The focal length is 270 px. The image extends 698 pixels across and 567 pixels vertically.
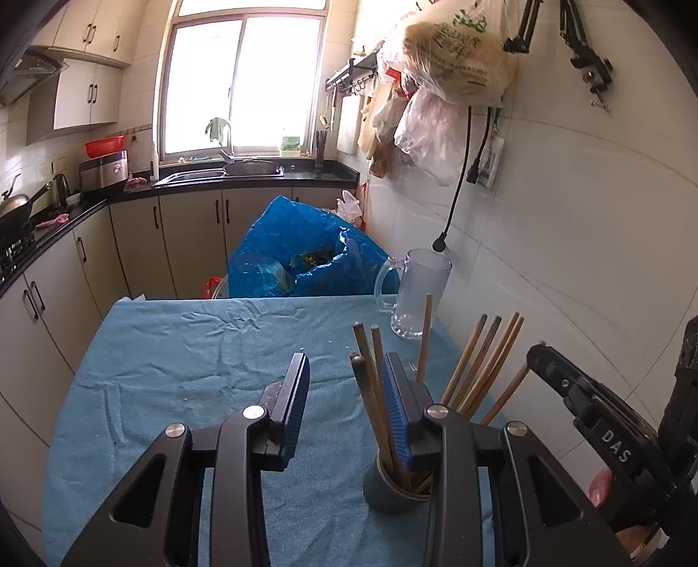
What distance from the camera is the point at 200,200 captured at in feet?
3.878

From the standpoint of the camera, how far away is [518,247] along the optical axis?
17.31 inches

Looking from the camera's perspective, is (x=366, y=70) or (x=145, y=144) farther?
(x=145, y=144)

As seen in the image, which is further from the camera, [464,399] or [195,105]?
[195,105]

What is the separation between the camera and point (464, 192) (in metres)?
0.578

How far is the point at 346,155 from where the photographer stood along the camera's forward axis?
4.985ft

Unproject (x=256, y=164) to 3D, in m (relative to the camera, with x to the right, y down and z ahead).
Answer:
(-0.476, -0.676, 1.247)

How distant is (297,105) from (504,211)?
5.611ft

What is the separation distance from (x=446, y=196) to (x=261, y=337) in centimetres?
57.2

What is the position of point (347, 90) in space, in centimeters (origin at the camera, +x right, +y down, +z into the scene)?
(0.4, -126.4, 132.9)

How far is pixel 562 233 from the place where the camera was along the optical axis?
0.335 metres

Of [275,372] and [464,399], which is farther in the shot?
[275,372]

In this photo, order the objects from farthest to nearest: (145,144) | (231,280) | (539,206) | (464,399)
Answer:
(145,144) → (231,280) → (539,206) → (464,399)

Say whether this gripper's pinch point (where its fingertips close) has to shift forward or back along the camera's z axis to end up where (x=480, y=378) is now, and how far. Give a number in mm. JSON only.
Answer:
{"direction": "forward", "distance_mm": 70}

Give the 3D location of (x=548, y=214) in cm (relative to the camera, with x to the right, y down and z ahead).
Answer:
(35.6, -13.6, 35.9)

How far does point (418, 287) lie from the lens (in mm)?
434

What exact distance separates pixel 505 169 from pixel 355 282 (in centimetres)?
43.8

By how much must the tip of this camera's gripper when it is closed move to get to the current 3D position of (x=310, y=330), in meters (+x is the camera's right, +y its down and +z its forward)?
(-0.064, 0.034, 0.343)

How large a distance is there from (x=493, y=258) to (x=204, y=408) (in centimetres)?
59.7

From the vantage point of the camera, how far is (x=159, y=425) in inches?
10.24

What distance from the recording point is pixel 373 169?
962mm

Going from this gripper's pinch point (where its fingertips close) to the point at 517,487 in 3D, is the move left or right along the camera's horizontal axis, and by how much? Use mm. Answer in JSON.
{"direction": "right", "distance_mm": 43}

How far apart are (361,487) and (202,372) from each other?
0.279 metres

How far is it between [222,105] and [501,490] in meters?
2.135

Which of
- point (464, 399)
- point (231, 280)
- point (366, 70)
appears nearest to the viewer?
point (464, 399)

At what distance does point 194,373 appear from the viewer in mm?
348

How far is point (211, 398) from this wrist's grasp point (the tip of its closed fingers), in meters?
0.290
